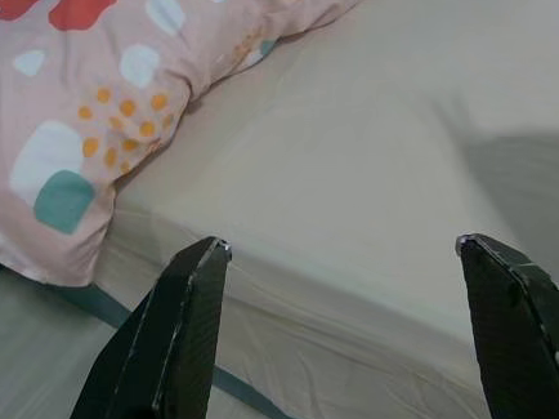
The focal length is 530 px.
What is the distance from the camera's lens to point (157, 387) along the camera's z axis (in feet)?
0.235

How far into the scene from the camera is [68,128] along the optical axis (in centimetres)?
44.2

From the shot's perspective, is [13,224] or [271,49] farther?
[271,49]

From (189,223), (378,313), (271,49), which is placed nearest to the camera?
(378,313)

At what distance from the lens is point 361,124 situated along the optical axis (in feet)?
1.683

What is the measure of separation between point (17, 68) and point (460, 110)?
0.408 metres

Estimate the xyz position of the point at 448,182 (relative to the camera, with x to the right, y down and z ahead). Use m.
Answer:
(0.151, -0.024, 0.459)

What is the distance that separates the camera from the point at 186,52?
19.58 inches

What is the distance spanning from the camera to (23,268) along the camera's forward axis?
461mm

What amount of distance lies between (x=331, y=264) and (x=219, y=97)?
0.236m

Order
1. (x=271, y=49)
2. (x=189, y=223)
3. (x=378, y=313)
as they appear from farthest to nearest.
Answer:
(x=271, y=49) → (x=189, y=223) → (x=378, y=313)

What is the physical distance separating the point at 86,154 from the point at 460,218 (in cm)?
31.7

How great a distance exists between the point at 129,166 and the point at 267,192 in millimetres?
126

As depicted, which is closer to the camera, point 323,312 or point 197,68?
point 323,312

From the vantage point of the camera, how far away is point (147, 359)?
0.249 ft

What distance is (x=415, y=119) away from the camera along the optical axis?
513 millimetres

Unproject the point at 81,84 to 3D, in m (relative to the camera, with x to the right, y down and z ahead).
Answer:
(-0.168, -0.106, 0.454)

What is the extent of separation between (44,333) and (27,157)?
0.538 meters

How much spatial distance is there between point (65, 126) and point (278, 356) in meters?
0.287

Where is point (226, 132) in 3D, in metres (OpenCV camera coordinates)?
(-0.052, -0.076, 0.519)

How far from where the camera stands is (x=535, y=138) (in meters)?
0.488

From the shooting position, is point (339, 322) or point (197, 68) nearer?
point (339, 322)

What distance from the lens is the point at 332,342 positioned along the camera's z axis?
45.4 centimetres
